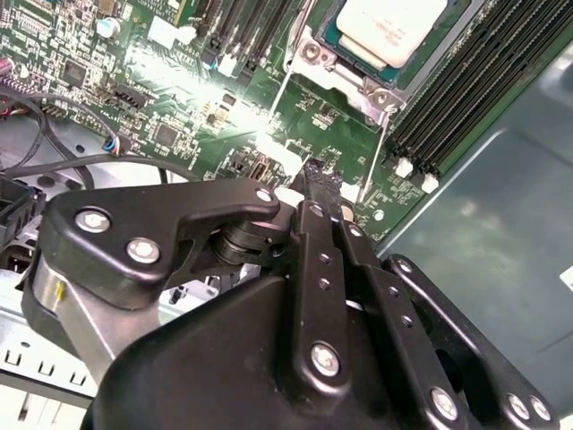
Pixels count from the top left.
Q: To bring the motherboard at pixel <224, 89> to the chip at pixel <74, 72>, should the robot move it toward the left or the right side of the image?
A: left
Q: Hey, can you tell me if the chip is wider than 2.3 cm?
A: no
